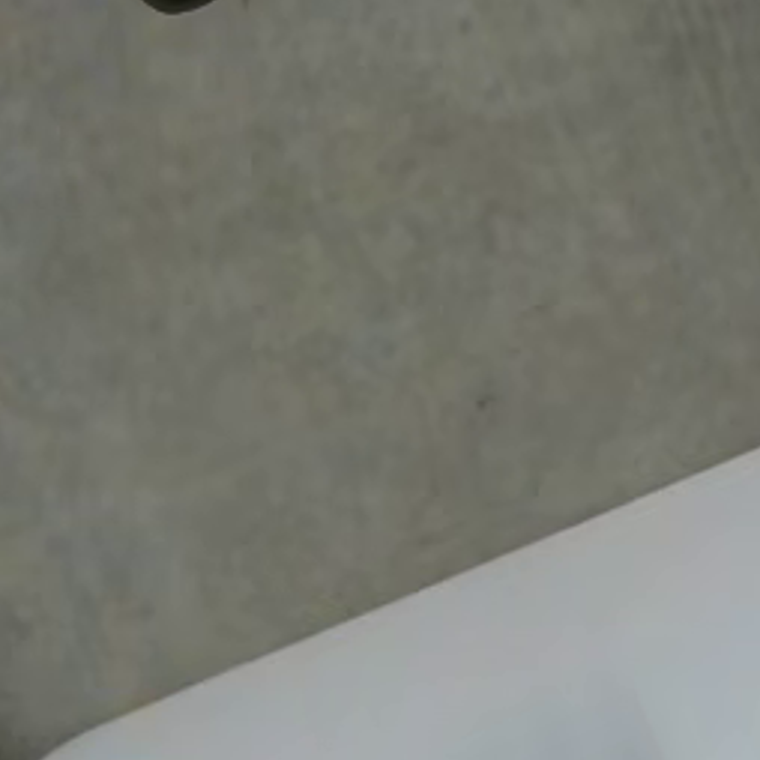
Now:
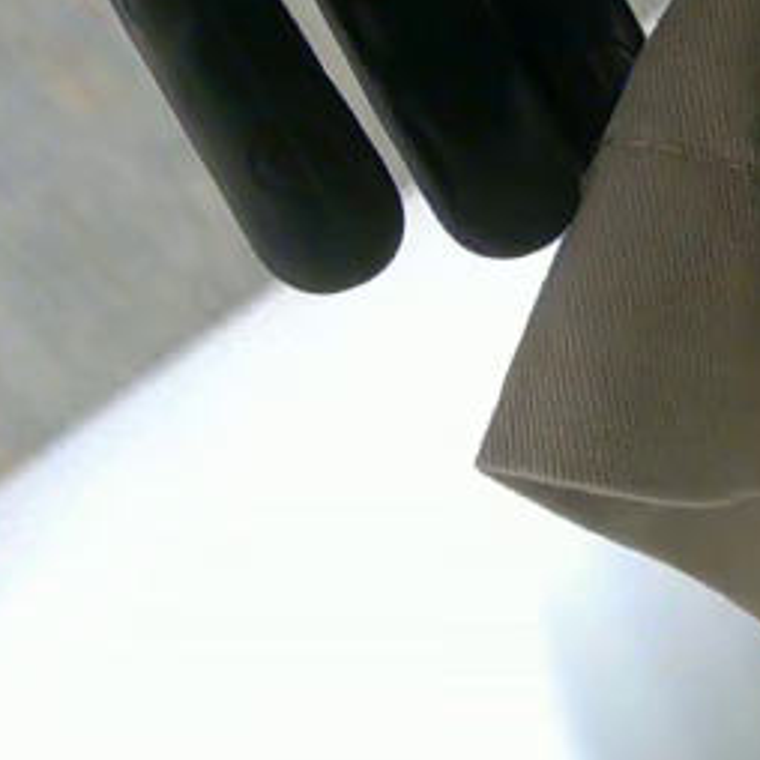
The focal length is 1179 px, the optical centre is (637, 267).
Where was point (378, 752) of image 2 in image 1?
out of view
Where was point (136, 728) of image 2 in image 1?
out of view
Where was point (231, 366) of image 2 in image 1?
[363, 668]
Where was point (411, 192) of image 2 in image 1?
[549, 539]
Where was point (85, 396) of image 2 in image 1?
[222, 653]
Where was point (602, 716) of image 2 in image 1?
out of view
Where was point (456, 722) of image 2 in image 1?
out of view
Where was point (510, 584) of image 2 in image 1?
out of view
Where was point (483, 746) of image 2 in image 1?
out of view
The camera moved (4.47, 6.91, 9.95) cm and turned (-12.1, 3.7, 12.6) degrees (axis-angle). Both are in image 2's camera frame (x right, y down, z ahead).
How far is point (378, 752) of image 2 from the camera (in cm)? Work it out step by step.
Match in image 1: out of view, so can't triangulate
Estimated depth ≈ 31.5 cm
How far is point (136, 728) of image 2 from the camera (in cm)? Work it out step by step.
Match in image 1: out of view, so can't triangulate
Estimated depth ≈ 38.4 cm
